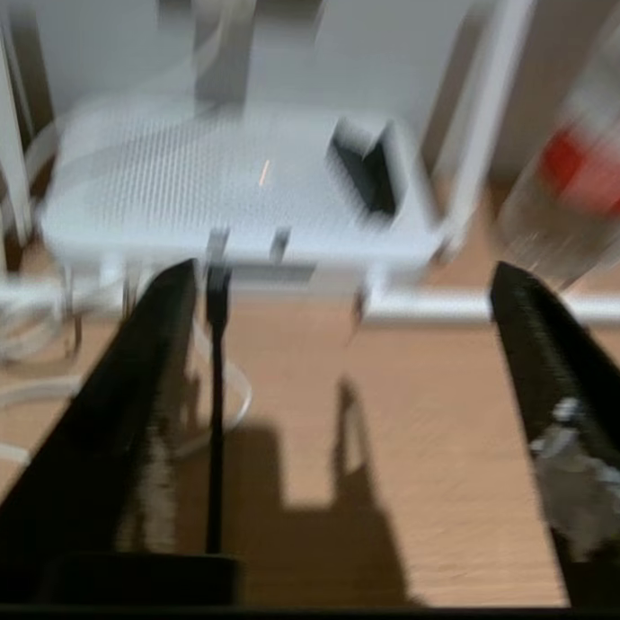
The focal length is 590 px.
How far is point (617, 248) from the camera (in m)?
0.31
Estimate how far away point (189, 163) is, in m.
0.34
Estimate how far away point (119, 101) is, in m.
0.34
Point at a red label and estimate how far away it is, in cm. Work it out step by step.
Location: (600, 182)
Edge pixels: (596, 211), (612, 150)
Span in pixels = sqrt((612 - 596)^2 + (211 - 150)^2) = 63 px
Actual span: about 3.1 cm
Distance from the camera = focal length * actual span / span in pixels = 590 * 3.1 / 63 = 29.0 cm
